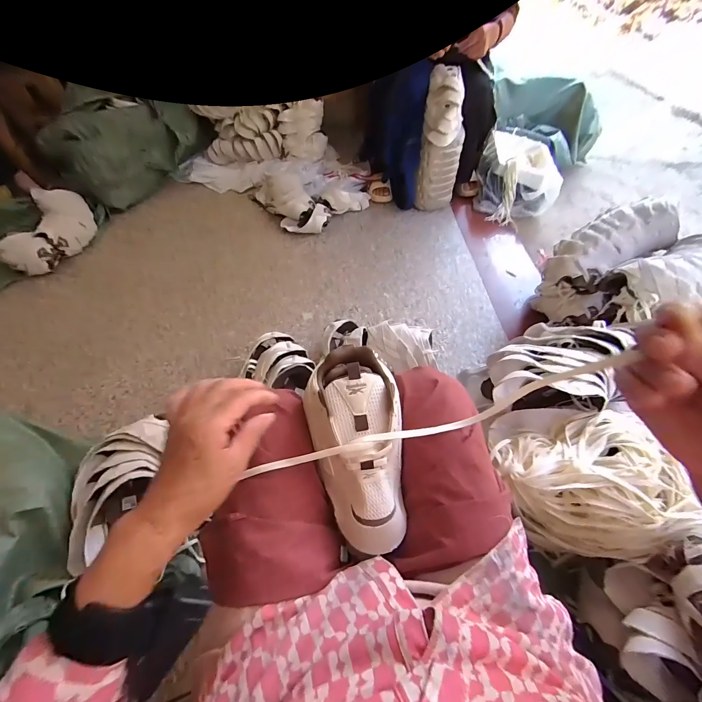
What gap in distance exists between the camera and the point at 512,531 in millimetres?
360

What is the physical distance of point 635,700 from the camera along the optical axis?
51.8cm

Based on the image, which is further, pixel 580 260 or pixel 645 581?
pixel 580 260

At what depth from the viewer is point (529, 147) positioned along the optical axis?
4.889ft

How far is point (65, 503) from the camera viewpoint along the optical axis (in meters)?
0.679

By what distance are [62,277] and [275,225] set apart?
0.802 m

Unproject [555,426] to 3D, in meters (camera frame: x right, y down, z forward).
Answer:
(0.408, 0.150, 0.647)

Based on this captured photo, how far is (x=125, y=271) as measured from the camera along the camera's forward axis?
119.8 centimetres

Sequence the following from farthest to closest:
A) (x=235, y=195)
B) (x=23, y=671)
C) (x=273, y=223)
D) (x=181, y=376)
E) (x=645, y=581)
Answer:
(x=235, y=195) > (x=273, y=223) > (x=181, y=376) > (x=645, y=581) > (x=23, y=671)

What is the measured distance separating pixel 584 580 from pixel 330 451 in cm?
62.5

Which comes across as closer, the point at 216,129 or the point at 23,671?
the point at 23,671

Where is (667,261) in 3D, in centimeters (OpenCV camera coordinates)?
(73.8, -21.0, 75.8)

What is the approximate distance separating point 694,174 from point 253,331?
2.394 metres

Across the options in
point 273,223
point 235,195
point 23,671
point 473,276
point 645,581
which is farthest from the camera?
point 235,195

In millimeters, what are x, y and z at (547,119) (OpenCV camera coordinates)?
(958, -1130, 1584)

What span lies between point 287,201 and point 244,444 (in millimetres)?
1199

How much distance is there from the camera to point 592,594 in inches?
23.49

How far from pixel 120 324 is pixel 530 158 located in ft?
5.962

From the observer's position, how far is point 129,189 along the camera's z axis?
1.390 meters

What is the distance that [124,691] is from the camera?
0.759 feet

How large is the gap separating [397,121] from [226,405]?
4.300ft

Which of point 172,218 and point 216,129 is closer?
point 172,218

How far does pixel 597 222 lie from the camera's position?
0.891 m
